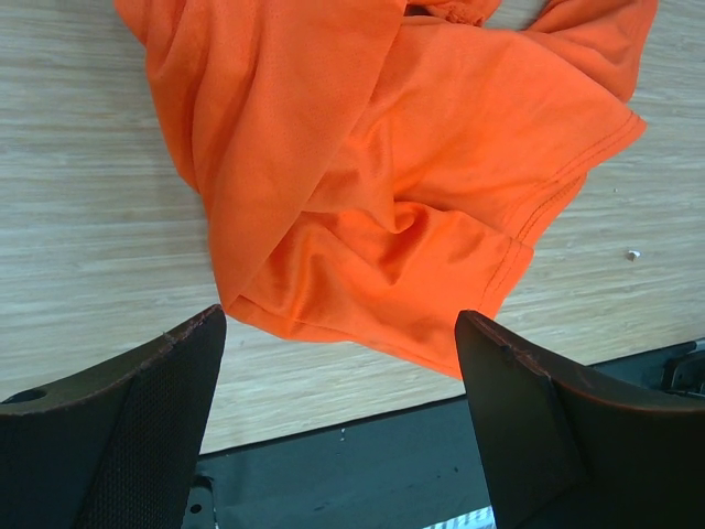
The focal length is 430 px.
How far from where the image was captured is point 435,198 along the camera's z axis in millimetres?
263

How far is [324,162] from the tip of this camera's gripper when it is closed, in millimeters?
69

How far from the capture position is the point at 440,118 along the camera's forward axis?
0.220 meters

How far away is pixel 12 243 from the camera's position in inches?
7.62

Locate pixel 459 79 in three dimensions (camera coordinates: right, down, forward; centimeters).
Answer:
(5.3, -9.3, 21.3)

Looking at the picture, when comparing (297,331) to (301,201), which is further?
(297,331)

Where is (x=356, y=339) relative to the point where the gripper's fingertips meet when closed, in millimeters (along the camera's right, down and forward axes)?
(5, 24, 102)

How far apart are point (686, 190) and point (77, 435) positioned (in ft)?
1.454

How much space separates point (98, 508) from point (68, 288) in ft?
0.540

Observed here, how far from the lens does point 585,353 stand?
361 mm

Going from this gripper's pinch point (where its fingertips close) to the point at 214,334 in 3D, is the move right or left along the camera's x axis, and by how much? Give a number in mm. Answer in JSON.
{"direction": "left", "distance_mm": 41}

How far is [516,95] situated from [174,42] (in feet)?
0.569

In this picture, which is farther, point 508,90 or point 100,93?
point 508,90

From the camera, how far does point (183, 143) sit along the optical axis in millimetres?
181

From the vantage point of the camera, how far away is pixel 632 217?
34.2cm

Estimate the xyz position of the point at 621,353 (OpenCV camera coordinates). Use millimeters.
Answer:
(237, 76, 379)

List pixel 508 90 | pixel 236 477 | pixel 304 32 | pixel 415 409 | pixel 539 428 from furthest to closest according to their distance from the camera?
pixel 415 409, pixel 236 477, pixel 508 90, pixel 304 32, pixel 539 428

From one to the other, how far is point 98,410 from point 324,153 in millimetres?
130

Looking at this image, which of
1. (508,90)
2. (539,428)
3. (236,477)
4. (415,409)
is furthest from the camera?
(415,409)

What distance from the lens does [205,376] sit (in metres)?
0.129

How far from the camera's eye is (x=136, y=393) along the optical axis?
0.087 meters

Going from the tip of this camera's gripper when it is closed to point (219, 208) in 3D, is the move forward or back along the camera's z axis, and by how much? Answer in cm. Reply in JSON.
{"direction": "forward", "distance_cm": 2.9}

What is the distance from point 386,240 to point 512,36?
124 mm

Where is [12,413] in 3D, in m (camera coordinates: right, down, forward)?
(-0.047, 0.020, 0.059)

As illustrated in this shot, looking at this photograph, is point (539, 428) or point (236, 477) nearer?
point (539, 428)

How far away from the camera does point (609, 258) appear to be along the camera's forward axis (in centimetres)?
34.3
